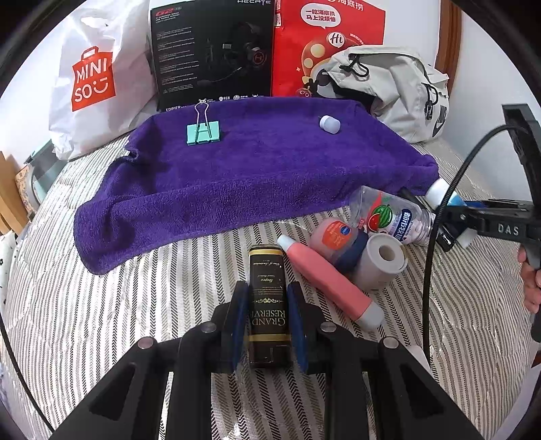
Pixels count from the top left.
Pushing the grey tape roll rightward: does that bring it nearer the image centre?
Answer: no
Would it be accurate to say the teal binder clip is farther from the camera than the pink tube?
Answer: yes
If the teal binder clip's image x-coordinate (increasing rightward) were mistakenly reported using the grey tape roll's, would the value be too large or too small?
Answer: too large
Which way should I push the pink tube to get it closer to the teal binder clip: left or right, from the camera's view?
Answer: left
